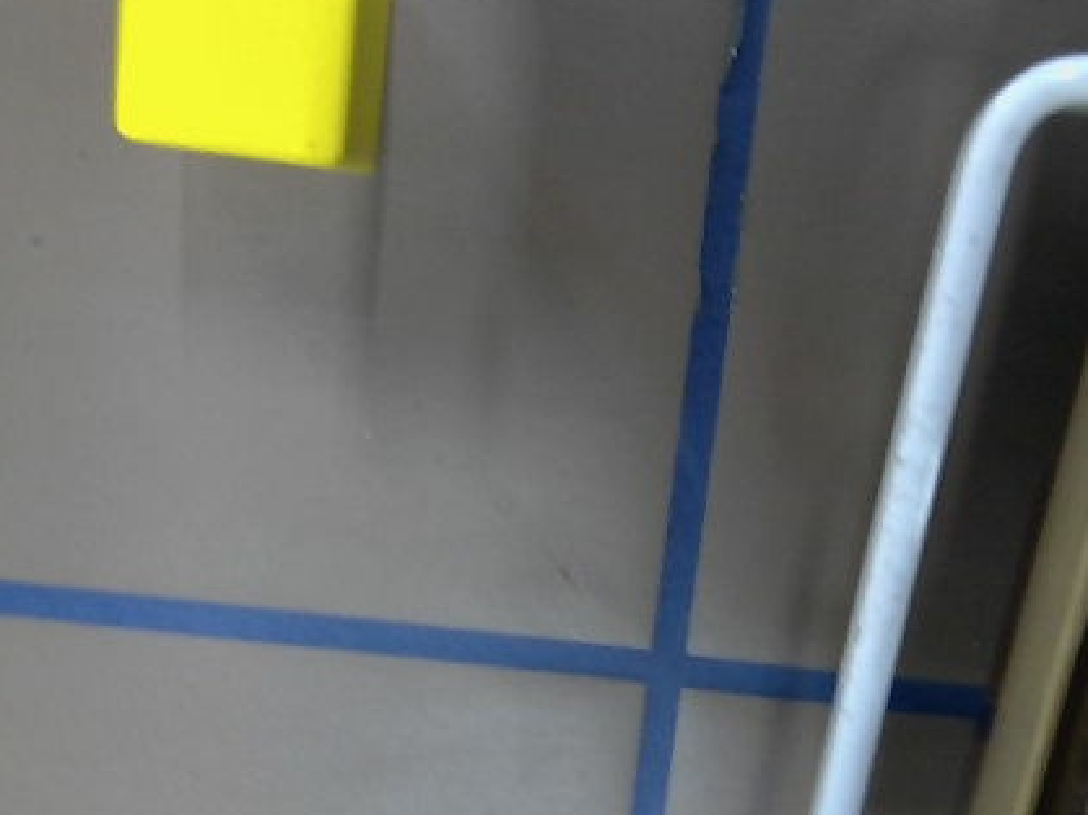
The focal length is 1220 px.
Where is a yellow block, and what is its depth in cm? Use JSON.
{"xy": [250, 53], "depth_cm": 25.2}
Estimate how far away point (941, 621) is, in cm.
34.5
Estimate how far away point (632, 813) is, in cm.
35.5
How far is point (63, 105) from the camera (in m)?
0.305
